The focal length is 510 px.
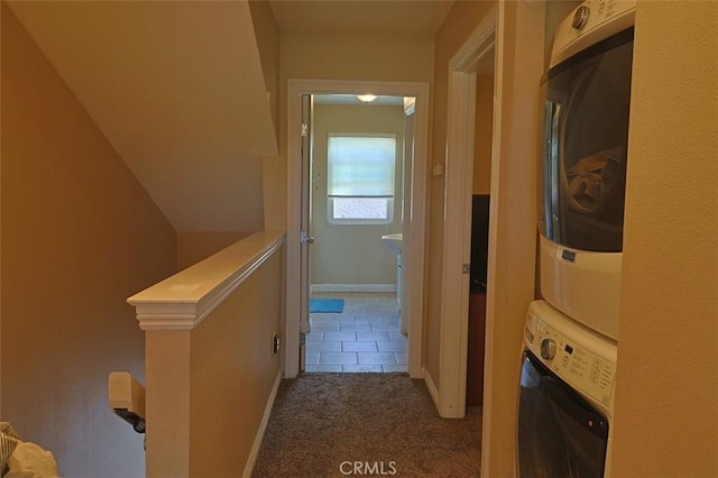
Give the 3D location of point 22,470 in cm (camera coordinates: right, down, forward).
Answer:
(-59, 40, 89)

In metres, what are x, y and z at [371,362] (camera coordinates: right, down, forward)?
(0.09, 0.90, 3.72)

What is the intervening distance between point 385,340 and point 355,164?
2.50 m

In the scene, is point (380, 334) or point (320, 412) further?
point (380, 334)

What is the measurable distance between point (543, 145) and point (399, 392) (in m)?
2.12

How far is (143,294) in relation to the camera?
132 centimetres

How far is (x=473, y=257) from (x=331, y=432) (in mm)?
1284

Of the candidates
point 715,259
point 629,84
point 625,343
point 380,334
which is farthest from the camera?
point 380,334

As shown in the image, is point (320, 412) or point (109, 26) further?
point (320, 412)

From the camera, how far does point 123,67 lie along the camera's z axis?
2.46 meters

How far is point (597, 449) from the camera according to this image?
3.54ft

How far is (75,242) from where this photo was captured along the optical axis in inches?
104

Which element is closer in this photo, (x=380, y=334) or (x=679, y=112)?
(x=679, y=112)

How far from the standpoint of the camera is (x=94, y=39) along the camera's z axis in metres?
2.31

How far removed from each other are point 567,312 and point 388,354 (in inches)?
107

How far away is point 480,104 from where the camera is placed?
10.2 feet

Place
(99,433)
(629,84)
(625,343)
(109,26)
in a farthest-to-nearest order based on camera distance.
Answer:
1. (99,433)
2. (109,26)
3. (629,84)
4. (625,343)

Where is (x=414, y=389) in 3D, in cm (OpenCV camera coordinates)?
(35, 95, 320)

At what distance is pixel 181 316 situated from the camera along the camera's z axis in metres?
1.29

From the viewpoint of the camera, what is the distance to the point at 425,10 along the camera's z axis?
9.16 ft

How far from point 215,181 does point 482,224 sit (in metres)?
1.70

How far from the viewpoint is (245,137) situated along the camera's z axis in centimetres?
299

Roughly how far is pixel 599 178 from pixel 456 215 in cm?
158
